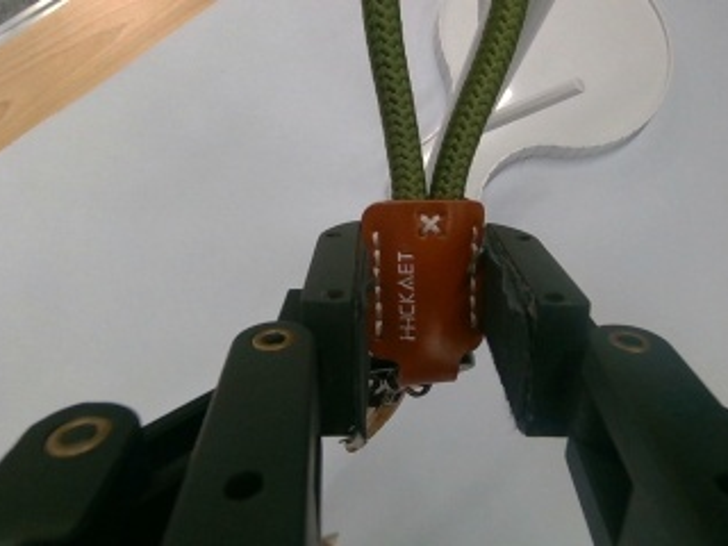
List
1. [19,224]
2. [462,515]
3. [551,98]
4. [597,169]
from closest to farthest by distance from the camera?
1. [551,98]
2. [462,515]
3. [19,224]
4. [597,169]

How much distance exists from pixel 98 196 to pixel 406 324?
27.5cm

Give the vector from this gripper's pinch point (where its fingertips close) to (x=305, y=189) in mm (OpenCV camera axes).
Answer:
(-47, -48, 207)

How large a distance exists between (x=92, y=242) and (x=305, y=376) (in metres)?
0.28

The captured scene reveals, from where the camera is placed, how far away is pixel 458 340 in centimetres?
9.9

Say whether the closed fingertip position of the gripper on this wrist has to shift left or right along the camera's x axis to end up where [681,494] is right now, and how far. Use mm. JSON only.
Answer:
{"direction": "right", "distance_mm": 20}

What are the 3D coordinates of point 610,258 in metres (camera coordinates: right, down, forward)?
(0.162, -0.010, 0.314)

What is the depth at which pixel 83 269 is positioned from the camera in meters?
0.30

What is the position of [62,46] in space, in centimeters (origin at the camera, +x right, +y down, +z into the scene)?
(-20.6, -15.6, 35.0)

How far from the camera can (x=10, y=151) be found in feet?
1.02

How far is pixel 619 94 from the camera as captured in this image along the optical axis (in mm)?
325

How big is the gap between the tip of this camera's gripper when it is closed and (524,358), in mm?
38

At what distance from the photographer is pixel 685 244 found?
0.32 metres

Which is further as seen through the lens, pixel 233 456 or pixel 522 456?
pixel 522 456

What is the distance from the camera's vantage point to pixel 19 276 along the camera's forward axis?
0.29 meters

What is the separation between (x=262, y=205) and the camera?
311mm

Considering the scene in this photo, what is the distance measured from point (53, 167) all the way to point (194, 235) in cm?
9.6

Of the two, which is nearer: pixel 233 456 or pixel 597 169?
pixel 233 456

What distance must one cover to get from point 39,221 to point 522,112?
28.0 centimetres

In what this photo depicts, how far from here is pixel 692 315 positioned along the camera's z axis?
1.012ft

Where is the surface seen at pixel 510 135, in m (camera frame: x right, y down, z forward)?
(0.096, -0.089, 0.315)

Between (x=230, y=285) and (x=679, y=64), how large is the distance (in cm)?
35.4

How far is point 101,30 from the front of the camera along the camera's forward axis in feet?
1.16

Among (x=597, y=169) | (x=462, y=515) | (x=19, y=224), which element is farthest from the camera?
(x=597, y=169)

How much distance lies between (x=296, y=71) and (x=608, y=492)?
1.059 ft

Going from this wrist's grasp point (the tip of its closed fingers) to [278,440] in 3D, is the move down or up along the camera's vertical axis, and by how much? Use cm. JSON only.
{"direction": "down", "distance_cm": 2.4}
